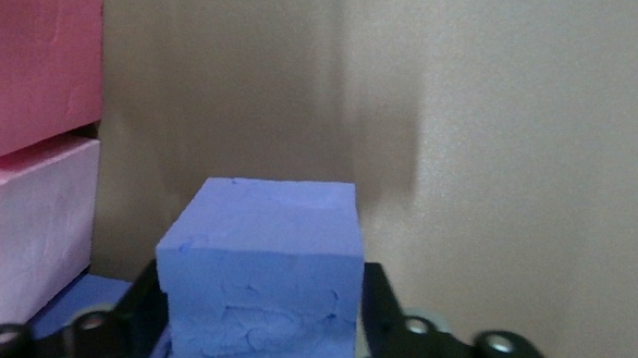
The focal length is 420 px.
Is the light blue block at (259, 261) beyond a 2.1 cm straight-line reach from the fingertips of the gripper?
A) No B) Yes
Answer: B
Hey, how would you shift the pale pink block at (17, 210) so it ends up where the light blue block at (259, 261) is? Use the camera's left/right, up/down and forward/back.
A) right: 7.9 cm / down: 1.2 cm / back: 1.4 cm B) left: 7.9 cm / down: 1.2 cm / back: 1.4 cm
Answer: A
